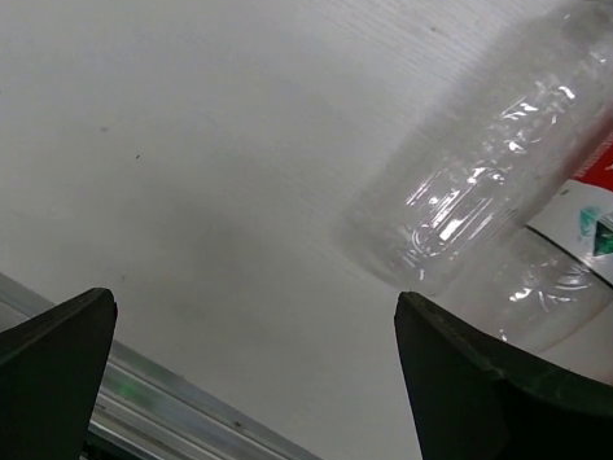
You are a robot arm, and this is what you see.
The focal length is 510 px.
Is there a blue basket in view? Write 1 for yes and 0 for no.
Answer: 0
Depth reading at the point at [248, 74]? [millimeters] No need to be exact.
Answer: 319
